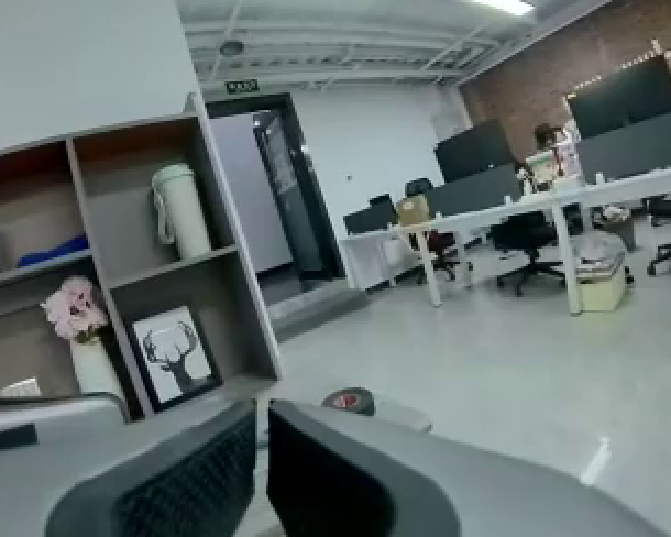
the tape roll at column 350, row 397 distance from viewpoint: 0.48 meters
pixel column 53, row 67 distance from viewpoint: 0.48 meters
foreground pick, pixel column 441, row 155 vs pixel column 309, row 289: Pixel column 441, row 155
depth to pixel column 20, row 251: 0.47 meters
pixel column 526, row 135 camera range: 4.36 meters
